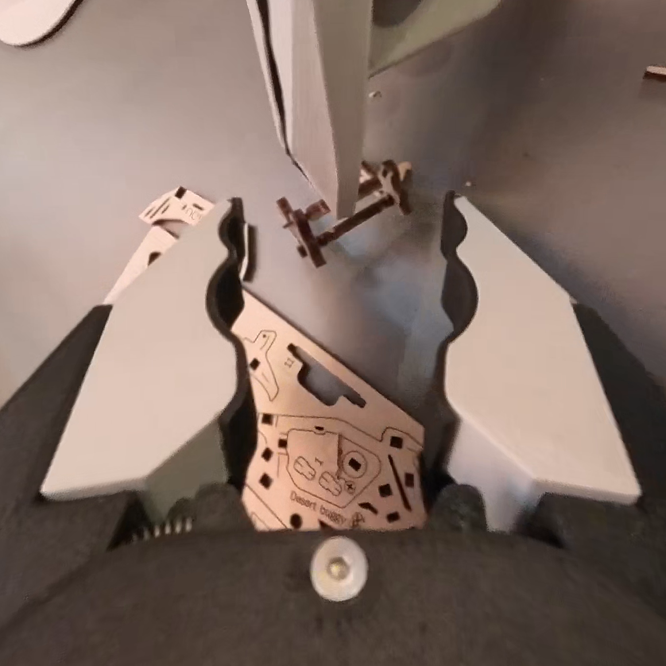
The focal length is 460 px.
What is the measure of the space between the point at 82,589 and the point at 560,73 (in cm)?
17.6

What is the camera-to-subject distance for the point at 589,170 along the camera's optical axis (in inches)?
5.44

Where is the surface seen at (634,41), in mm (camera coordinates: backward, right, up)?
(-133, 99, 96)

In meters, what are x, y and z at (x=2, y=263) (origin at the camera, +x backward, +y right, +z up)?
(-0.218, -0.155, 0.035)

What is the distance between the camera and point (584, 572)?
0.054m

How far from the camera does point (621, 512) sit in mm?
63

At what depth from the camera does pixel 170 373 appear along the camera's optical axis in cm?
7.9

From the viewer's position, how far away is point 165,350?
8.3cm

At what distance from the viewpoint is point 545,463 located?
6.7cm

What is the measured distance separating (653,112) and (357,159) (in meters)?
0.100

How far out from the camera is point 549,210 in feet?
0.466

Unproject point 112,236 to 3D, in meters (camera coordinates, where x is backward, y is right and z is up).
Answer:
(-0.198, -0.096, 0.044)

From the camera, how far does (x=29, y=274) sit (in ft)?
0.697

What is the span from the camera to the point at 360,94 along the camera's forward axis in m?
0.095

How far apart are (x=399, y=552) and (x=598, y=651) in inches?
0.78
